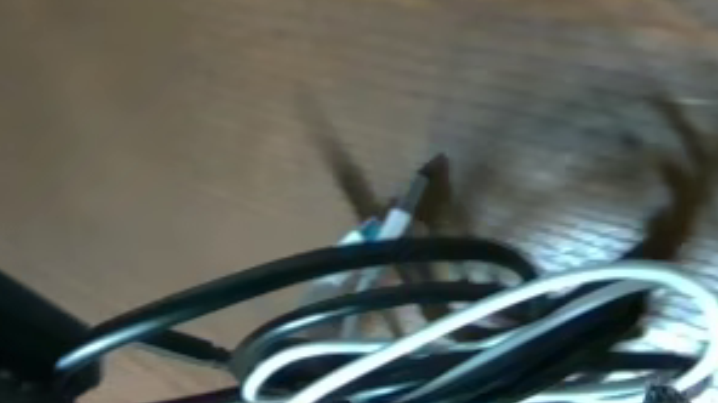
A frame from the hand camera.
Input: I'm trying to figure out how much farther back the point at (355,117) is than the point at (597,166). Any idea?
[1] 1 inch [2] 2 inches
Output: 2
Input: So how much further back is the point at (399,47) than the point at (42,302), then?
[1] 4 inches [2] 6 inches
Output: 1
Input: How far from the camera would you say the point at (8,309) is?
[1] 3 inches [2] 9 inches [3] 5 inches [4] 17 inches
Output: 3
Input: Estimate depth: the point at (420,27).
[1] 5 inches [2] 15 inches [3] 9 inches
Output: 3
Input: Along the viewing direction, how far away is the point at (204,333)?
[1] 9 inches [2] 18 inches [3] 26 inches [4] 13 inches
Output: 4
